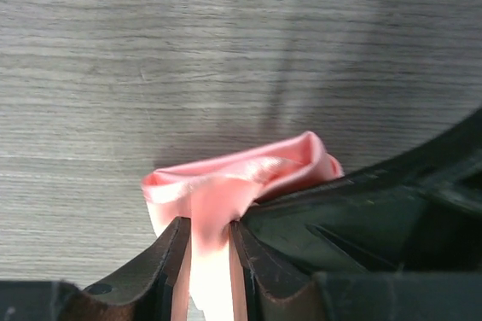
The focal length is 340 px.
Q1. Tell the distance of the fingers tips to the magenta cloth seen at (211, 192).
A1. My estimate: 0.7 inches.

